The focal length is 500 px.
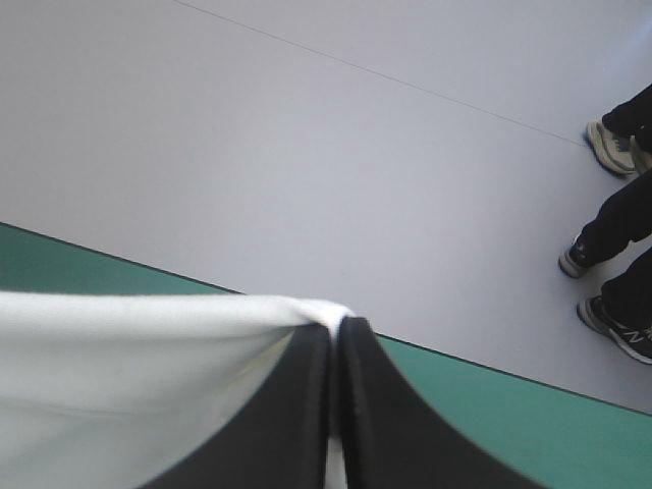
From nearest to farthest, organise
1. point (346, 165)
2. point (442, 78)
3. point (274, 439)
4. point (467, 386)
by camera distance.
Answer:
point (274, 439)
point (467, 386)
point (346, 165)
point (442, 78)

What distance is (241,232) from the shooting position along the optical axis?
1.333 ft

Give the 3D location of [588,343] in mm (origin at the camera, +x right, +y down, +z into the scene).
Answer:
(225, 105, 434)

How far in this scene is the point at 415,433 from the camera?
0.07m

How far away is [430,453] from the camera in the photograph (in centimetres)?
6.6

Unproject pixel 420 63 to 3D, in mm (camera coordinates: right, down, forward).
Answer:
(122, -202, 649)

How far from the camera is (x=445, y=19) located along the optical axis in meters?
0.75

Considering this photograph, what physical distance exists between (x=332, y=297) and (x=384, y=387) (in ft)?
1.01

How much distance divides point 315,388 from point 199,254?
312 millimetres

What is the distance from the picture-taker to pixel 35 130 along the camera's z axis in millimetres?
412

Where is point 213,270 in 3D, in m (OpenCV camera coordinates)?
(-0.084, 0.037, 0.378)

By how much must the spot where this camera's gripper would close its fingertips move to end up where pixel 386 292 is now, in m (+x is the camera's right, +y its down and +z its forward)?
(0.049, 0.026, 0.285)

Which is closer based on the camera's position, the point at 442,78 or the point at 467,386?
the point at 467,386

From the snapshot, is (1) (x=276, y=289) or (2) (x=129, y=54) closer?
(1) (x=276, y=289)

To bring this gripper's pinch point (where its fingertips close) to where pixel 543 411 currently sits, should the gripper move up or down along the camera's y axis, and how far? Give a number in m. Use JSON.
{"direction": "down", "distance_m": 0.111}

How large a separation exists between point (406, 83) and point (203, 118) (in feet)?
0.87

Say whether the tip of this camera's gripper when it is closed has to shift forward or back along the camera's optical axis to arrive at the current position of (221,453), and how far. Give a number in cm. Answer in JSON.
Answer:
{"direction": "back", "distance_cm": 5.6}

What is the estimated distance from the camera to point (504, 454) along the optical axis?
351mm

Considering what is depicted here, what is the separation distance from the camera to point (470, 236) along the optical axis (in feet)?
1.56

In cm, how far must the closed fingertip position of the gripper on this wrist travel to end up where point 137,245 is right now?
28.9

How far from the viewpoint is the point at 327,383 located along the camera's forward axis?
0.10 meters

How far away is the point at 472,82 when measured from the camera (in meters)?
0.66

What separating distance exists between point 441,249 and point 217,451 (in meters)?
0.41

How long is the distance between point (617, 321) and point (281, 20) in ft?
1.60

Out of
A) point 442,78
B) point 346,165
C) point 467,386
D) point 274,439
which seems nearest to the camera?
point 274,439

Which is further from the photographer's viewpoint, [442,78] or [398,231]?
[442,78]

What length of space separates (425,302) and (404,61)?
35.5cm
